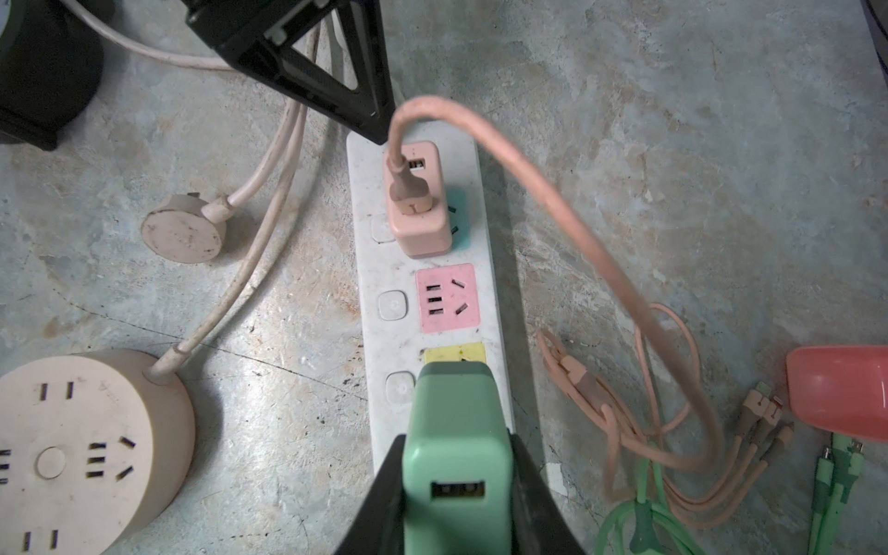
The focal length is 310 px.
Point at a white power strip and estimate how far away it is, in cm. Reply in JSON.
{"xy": [396, 305], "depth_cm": 17.3}
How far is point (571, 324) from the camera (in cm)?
20.9
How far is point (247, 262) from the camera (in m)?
0.186
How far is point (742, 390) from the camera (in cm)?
20.9
